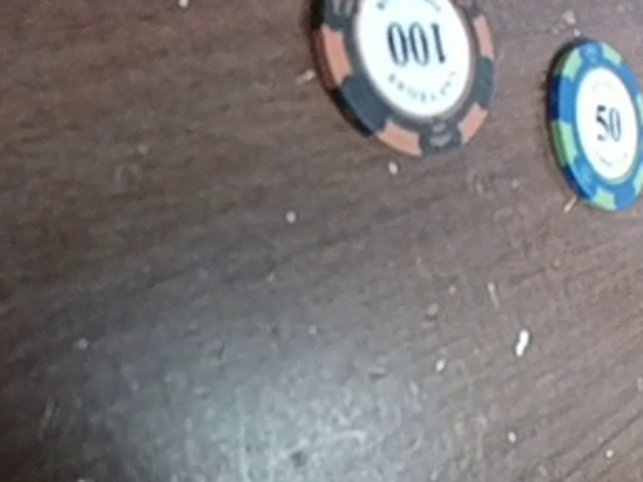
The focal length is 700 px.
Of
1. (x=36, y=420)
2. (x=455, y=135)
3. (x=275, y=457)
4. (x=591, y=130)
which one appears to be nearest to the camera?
(x=36, y=420)

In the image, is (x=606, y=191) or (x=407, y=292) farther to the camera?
(x=606, y=191)

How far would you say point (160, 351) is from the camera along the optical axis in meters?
0.10

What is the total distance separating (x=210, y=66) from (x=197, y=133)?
1.0cm

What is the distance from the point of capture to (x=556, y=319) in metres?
0.15

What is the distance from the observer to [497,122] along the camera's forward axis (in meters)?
0.14

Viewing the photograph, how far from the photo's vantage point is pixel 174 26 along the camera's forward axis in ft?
0.32

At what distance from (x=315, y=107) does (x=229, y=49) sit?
0.02 m

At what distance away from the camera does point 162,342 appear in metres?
0.10

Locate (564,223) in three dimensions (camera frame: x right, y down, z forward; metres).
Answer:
(0.053, -0.005, 0.149)

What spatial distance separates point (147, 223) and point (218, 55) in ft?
0.09

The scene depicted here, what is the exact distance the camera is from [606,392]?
0.16m

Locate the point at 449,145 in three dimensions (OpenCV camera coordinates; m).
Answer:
(0.023, -0.017, 0.124)

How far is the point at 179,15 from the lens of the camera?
98mm

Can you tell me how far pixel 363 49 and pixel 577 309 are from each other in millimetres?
77

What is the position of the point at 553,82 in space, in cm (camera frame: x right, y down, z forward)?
(5.0, -3.6, 14.6)

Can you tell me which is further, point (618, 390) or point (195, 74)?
point (618, 390)

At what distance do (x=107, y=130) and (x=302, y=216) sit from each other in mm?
33

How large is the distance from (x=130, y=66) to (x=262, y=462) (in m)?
0.06

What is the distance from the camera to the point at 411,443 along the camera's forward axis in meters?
0.12

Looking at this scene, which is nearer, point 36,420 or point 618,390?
point 36,420

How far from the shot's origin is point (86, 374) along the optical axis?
0.09 metres

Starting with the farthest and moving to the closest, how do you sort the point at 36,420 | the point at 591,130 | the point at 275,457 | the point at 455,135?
the point at 591,130, the point at 455,135, the point at 275,457, the point at 36,420
